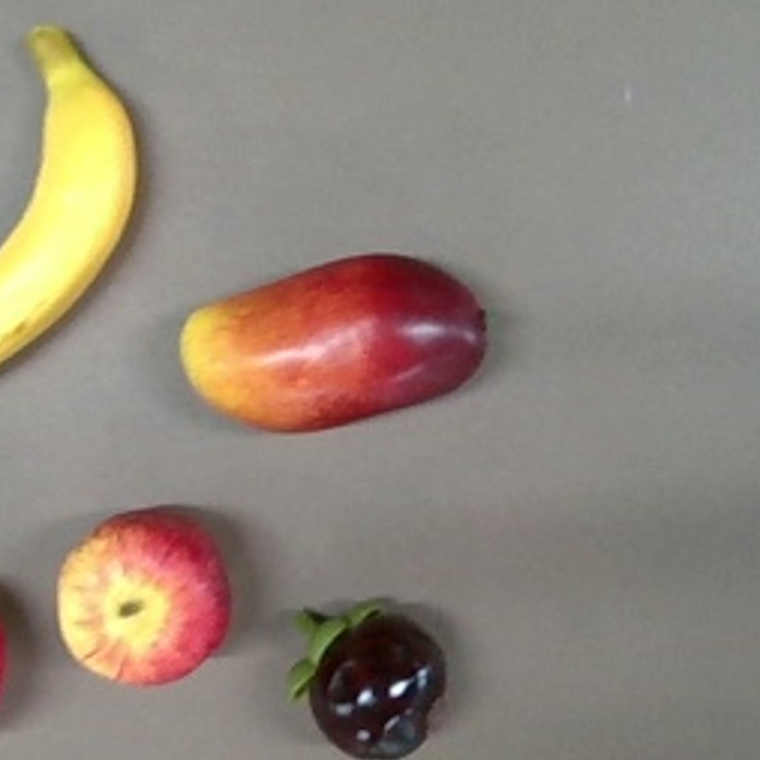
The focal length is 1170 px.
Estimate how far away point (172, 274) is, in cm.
50.5
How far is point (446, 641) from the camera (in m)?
0.518
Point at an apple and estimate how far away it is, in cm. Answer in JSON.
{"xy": [145, 587], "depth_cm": 45.7}
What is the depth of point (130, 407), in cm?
51.4
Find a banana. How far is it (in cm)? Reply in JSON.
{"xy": [67, 235], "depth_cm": 47.2}
